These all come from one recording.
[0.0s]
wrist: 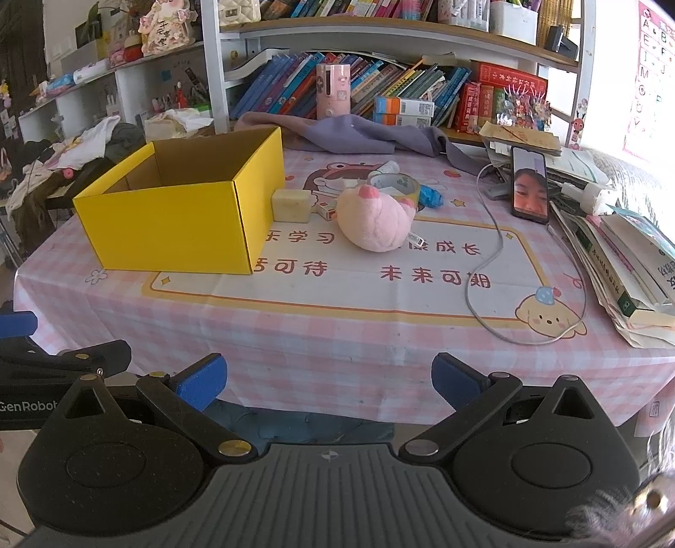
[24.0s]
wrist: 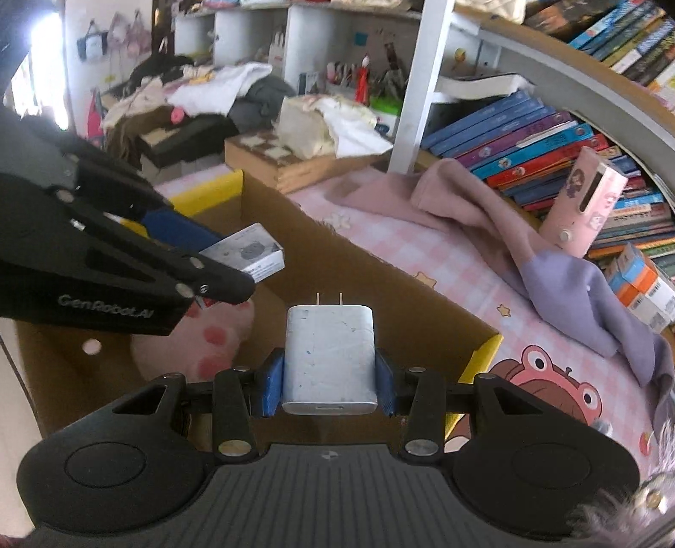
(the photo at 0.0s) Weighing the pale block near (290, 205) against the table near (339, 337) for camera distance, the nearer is the table.
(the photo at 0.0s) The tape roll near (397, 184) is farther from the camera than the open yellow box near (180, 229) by 0.176 meters.
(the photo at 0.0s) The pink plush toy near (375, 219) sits 0.344 meters from the camera.
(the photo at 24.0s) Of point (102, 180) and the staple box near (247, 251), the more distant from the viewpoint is the staple box near (247, 251).
